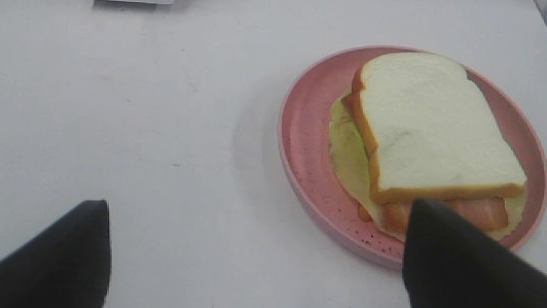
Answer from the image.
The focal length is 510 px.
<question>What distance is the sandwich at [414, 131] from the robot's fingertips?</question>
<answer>approximately 11.5 inches</answer>
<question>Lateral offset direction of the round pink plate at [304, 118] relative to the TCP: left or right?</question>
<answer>right</answer>
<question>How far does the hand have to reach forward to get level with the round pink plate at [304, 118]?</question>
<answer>approximately 12.0 inches</answer>
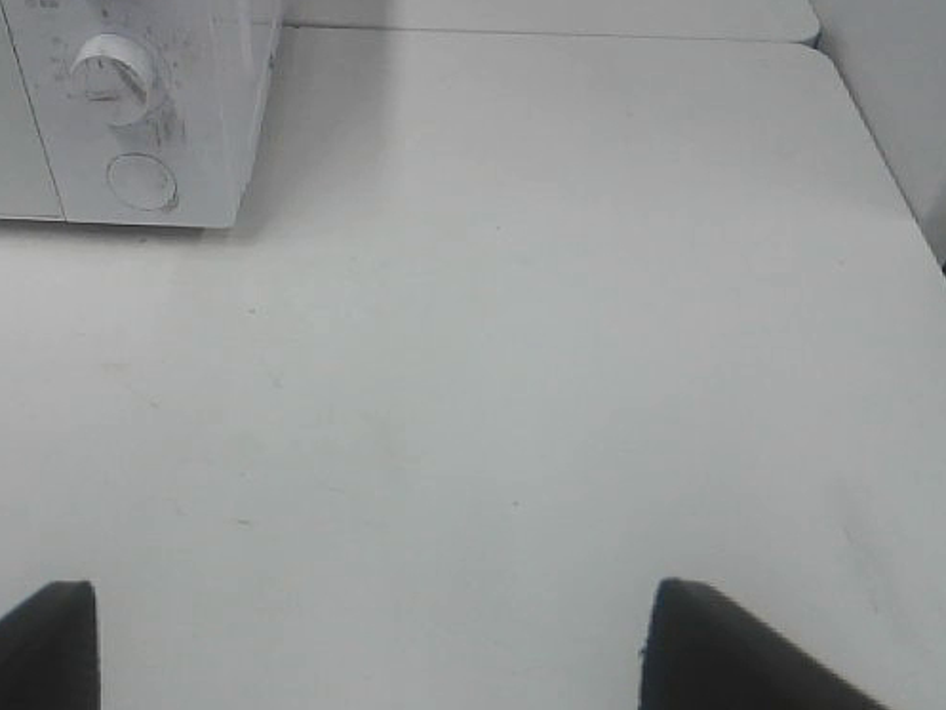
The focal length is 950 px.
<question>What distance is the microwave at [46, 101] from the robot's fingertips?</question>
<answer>approximately 16.4 inches</answer>
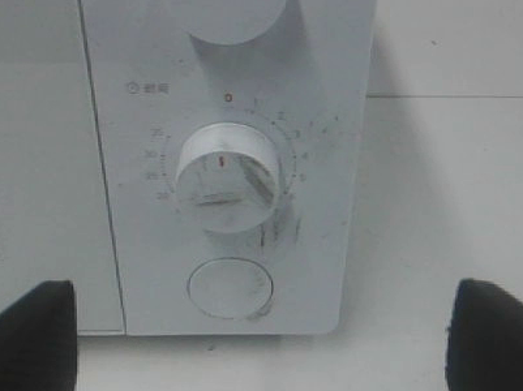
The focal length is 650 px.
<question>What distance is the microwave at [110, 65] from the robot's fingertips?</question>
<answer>approximately 4.9 inches</answer>
